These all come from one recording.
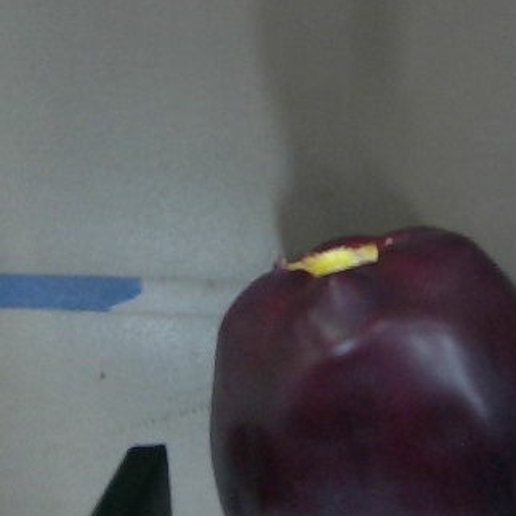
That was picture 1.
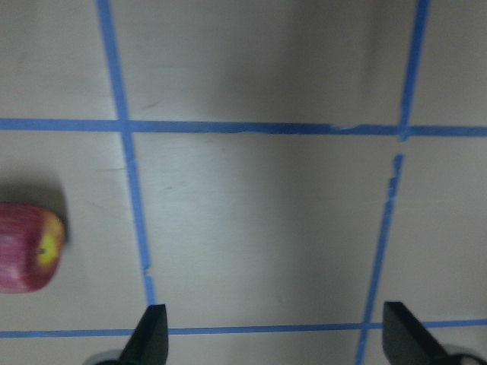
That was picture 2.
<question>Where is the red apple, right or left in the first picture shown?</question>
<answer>Right</answer>
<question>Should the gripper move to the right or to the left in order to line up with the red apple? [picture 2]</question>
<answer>Left</answer>
